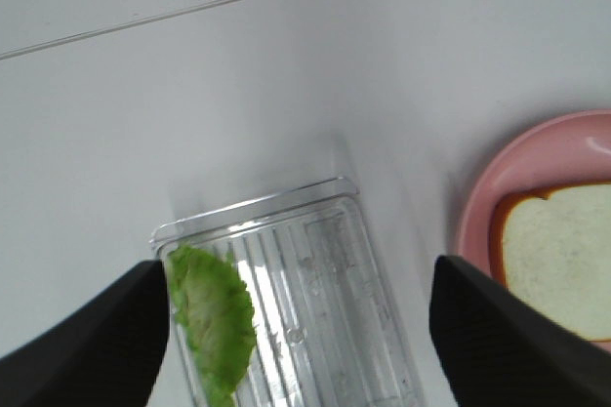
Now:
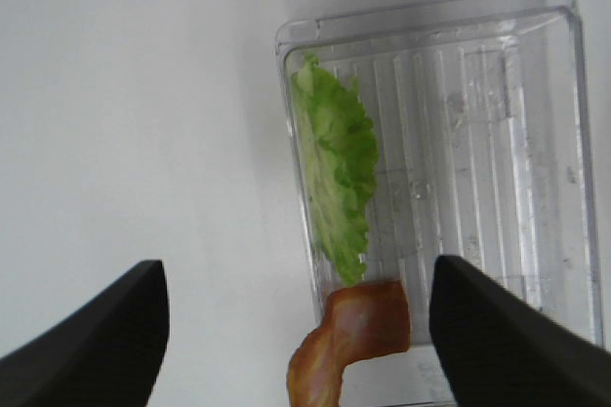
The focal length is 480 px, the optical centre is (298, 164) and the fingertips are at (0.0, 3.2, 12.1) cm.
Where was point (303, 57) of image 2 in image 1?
[177, 245]
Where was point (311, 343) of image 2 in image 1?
out of view
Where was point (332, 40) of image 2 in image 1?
[195, 233]
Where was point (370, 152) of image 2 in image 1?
[247, 310]
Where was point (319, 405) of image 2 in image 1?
out of view
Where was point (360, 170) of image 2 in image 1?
[241, 325]
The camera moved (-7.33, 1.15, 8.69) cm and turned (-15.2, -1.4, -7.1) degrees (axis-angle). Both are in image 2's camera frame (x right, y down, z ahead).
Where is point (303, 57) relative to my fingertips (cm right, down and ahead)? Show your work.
In image 1: (177, 245)
Lens distortion: small
With the camera's turn undone = (177, 245) rotated by (15.2, 1.4, 7.1) degrees = (189, 102)
Shift in x = 189 - 303 = -114 px
Pixels from centre = 189 - 298 = -109 px
Depth = (focal length * move right - pixels from centre * move ahead) / shift = (480 * (-7.33) - (-109) * 8.69) / (-114) = (-3518.4 - (-947.21)) / (-114) = -2571.19 / (-114) = 22.6 cm
Right of the camera = (x - centre x) * depth / focal length = (303 - 298) * 22.6 / 480 = 0.2 cm
Down from the camera = (y - centre y) * depth / focal length = (57 - 164) * 22.6 / 480 = -5.0 cm
From the fingertips = (right, down, depth) - fingertips = (0.2, -5.0, 22.6) - (0.0, 3.2, 12.1) = (0.2, -8.2, 10.5) cm
Would closing now pinch that exact spot? no
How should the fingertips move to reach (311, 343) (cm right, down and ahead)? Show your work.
In image 1: out of view, so can't triangulate
Depth by eye ~ 21.2 cm
Right of the camera = (x - centre x) * depth / focal length = (311 - 298) * 21.2 / 480 = 0.6 cm
Down from the camera = (y - centre y) * depth / focal length = (343 - 164) * 21.2 / 480 = 7.9 cm
From the fingertips = (right, down, depth) - fingertips = (0.6, 7.9, 21.2) - (0.0, 3.2, 12.1) = (0.6, 4.7, 9.1) cm
Would closing now pinch that exact spot? no
